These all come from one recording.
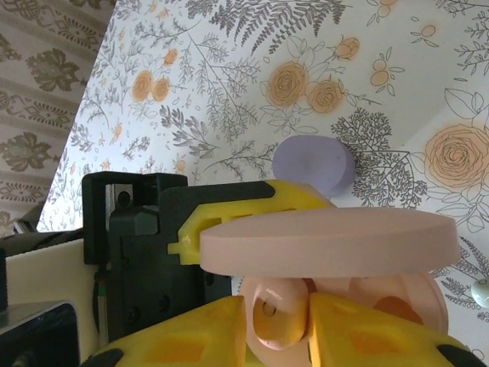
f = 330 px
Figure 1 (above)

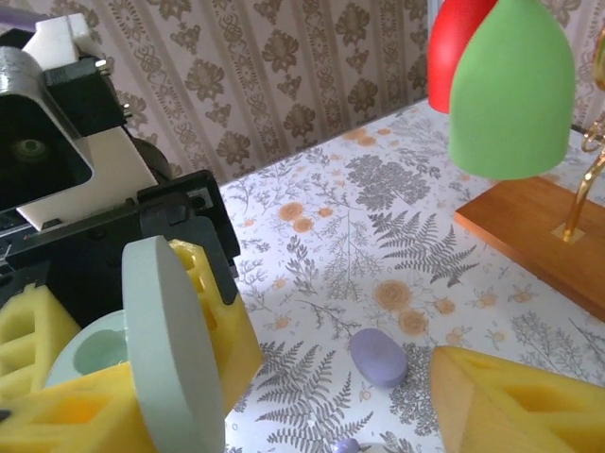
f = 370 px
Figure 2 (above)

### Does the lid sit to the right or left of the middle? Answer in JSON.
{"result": "left"}

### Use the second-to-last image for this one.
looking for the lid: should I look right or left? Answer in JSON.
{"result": "right"}

